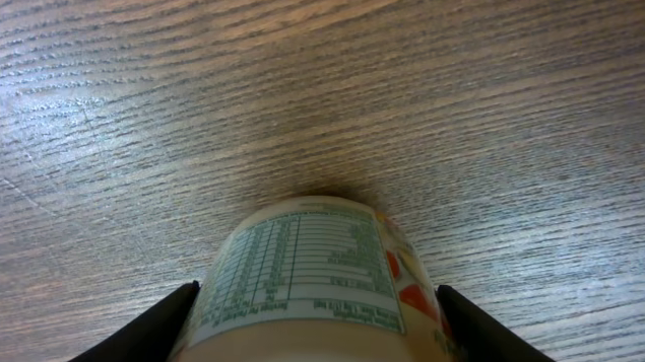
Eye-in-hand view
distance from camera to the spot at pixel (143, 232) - 115 mm
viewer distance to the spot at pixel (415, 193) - 110 mm
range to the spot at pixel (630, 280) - 117 mm
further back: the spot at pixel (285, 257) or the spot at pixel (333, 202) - the spot at pixel (333, 202)
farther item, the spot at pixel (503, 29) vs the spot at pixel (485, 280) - the spot at pixel (485, 280)
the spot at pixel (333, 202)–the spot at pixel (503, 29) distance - 71 mm
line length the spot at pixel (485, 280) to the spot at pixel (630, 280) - 51 mm
